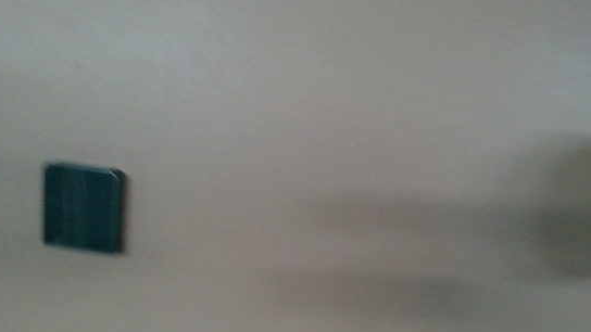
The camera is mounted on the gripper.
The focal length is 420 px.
Depth of the phone from the viewer (inches)? 15.6 inches
Width of the phone please. I need it in inches. 3.0 inches
